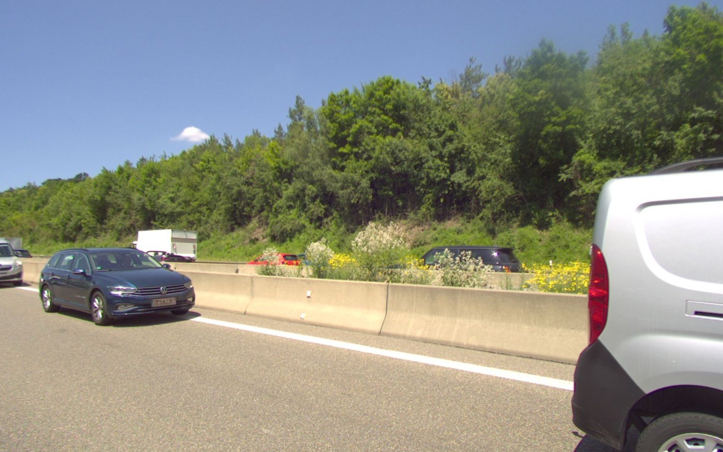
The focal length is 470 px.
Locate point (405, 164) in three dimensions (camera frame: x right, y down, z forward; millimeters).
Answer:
(3981, -5391, 42464)

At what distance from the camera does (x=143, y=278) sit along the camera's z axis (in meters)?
8.95

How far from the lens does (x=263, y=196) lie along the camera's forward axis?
182 ft

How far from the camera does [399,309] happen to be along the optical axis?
743 cm

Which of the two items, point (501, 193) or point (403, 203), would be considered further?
point (403, 203)

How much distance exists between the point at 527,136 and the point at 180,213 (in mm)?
47214

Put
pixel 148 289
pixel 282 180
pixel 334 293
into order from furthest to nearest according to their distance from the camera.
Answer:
pixel 282 180 > pixel 148 289 > pixel 334 293

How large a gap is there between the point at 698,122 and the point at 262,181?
40379 millimetres

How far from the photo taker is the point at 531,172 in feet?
121

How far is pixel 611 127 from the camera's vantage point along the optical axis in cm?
3170

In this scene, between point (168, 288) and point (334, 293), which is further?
point (168, 288)

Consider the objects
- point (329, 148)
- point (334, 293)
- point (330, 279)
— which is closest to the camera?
point (334, 293)

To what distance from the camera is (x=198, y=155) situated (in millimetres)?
75448

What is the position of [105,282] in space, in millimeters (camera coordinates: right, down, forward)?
(-4834, 1039, 8610)

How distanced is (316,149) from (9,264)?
35.8 m

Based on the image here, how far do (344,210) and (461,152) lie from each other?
1322 cm

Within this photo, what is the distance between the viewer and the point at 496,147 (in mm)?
40582

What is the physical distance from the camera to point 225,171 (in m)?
62.9

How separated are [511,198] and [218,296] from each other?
102 feet

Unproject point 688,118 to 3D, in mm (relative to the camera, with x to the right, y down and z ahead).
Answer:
(21850, -6959, 32638)

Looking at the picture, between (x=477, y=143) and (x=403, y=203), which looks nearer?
(x=477, y=143)

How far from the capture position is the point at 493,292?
21.4 ft

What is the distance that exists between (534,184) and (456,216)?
22.7 ft
